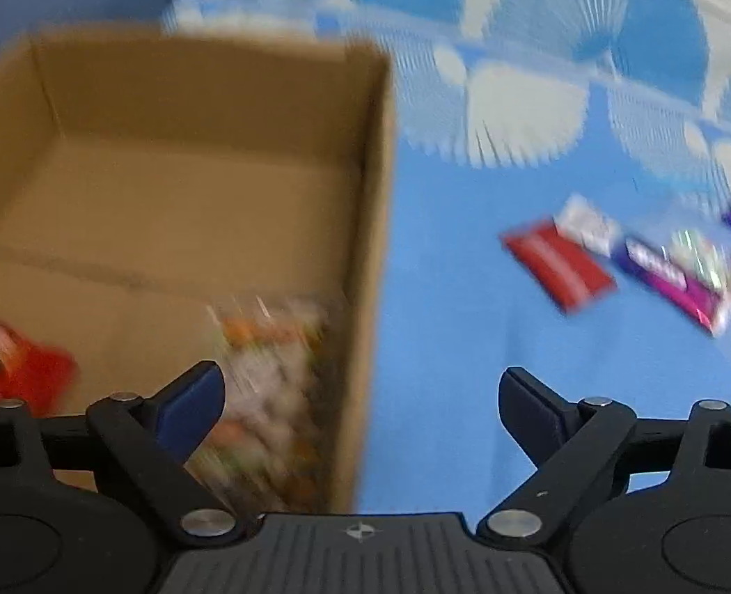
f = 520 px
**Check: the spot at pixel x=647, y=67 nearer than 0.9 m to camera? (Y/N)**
Y

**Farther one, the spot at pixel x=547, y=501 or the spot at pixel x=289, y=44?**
the spot at pixel x=289, y=44

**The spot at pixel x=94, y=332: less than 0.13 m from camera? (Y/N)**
N

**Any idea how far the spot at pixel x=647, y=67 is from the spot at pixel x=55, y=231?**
0.604 m

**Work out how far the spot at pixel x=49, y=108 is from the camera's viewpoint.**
0.338 m

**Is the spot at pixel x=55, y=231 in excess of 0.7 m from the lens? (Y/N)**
N

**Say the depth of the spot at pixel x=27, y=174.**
0.331 m

